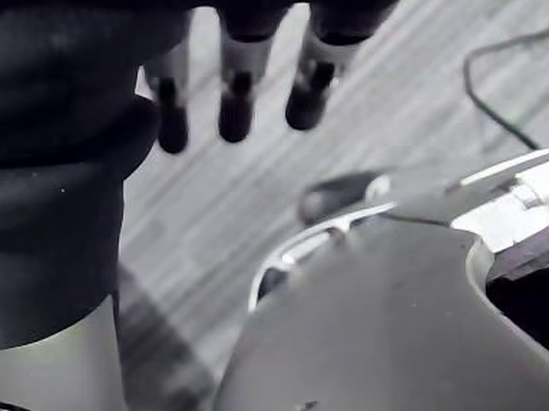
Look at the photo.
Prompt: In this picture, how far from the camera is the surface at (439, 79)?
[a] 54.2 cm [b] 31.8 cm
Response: a

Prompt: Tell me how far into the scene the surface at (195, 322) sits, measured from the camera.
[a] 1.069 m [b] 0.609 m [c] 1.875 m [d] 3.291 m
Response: b

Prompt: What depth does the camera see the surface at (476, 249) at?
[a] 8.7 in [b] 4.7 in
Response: b

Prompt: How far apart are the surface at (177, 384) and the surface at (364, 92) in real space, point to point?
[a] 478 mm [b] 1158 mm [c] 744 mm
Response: a

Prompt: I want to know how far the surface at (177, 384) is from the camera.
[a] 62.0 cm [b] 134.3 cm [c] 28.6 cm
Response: a

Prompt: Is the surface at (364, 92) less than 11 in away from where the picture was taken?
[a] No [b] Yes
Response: a

